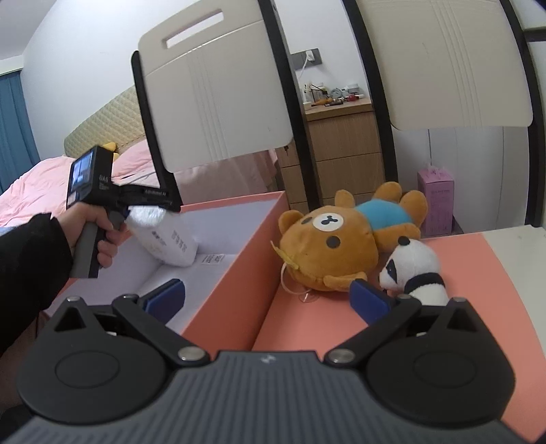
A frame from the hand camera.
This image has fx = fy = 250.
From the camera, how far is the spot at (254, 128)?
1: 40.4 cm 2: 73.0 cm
1
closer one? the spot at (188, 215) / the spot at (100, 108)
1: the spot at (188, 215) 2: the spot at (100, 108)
1
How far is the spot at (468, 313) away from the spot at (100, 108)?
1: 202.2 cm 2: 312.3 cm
1
